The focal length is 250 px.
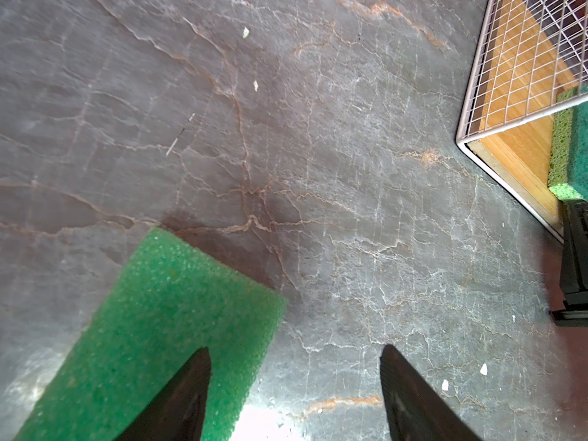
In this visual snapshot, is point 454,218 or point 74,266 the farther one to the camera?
point 454,218

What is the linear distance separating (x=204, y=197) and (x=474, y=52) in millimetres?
284

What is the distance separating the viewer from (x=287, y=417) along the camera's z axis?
0.14 metres

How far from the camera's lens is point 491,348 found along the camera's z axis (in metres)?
0.21

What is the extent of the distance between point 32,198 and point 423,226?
0.730 ft

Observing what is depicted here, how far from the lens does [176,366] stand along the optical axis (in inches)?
3.84

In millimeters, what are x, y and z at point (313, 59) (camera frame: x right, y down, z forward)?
(13, -98, 161)

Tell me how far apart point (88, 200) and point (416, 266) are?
0.650 feet

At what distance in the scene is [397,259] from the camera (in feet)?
0.58

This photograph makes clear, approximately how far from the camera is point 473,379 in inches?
7.82

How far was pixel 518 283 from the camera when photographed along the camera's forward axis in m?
0.24

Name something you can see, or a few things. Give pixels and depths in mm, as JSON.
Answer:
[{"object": "loose green sponge", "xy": [159, 324], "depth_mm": 96}]

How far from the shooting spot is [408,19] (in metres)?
0.20

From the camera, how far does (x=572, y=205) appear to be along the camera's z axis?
0.809 feet

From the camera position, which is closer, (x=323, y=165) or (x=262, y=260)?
(x=262, y=260)

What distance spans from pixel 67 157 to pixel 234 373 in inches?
4.37

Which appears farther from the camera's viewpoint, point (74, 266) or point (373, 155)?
point (373, 155)

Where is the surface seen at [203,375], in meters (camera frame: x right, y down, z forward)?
(-0.032, 0.051, 0.088)
